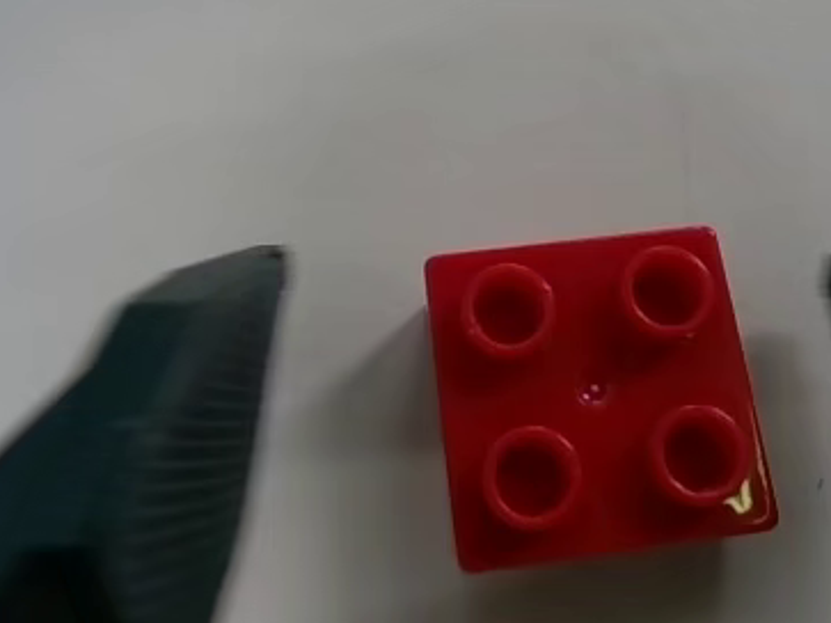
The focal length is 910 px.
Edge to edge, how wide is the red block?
3.1 cm
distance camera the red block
9.1 cm
